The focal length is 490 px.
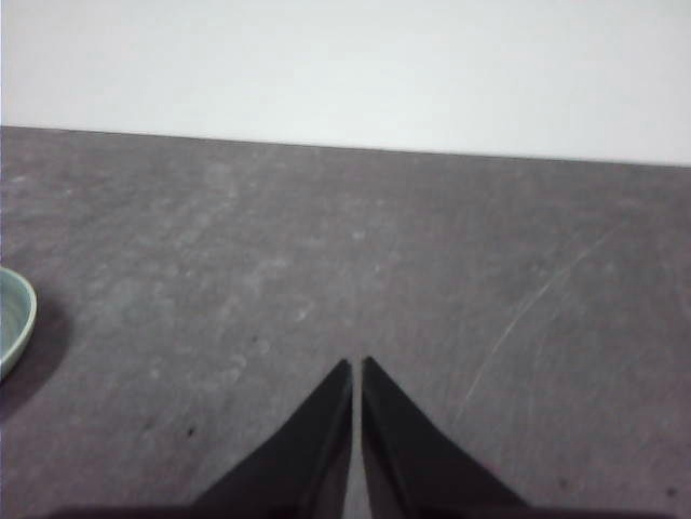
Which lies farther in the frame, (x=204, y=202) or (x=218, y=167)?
(x=218, y=167)

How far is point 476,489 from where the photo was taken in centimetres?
7.0

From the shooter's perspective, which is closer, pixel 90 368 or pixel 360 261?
pixel 90 368

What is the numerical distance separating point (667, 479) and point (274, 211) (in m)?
0.41

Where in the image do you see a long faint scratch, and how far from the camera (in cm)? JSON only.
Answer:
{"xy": [509, 329], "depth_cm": 36.4}

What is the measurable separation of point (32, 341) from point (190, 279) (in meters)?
0.12

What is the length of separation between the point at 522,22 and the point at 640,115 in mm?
211

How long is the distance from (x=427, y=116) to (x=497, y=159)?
12.1cm

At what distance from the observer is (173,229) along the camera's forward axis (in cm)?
48.4

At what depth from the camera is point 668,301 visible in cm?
40.2

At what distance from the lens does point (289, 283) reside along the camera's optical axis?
1.336ft

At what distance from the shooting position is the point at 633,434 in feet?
0.93

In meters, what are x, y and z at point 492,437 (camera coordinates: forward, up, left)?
(0.278, -0.102, -0.079)

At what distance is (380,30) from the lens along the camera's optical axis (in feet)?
2.10

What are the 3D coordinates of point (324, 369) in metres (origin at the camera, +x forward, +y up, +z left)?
(0.320, -0.073, 0.019)

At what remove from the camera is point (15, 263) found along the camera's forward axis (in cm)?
41.7

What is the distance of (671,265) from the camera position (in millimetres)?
454

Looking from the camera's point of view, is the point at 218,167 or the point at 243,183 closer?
the point at 243,183
